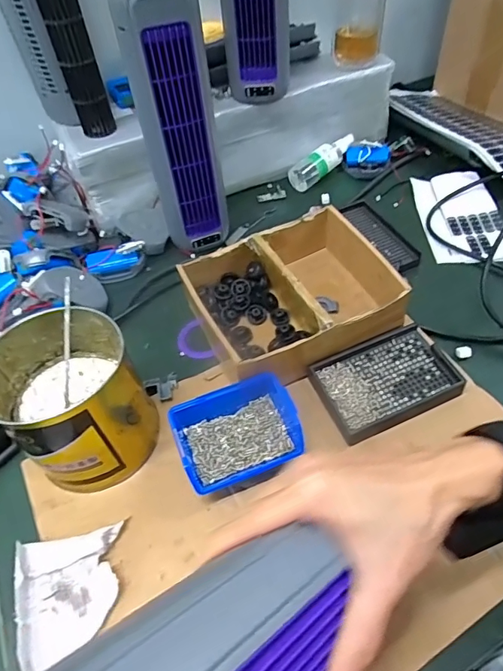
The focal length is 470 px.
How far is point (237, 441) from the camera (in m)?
0.422
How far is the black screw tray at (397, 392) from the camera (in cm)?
48.8
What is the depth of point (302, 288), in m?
0.497
